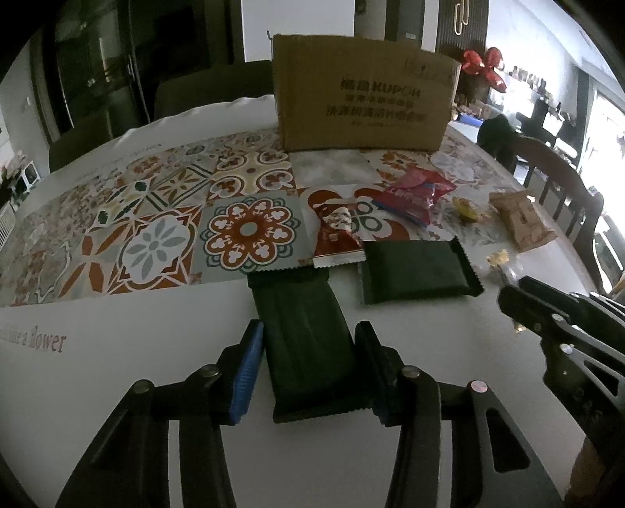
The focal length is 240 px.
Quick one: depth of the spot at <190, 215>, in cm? 20.4 centimeters
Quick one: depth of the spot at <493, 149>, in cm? 36.1 centimeters
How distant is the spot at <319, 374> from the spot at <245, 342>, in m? 0.036 meters
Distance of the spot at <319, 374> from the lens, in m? 0.101 meters
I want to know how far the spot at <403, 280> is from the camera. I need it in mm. 146 millimeters
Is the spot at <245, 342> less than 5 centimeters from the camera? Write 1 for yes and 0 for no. 0
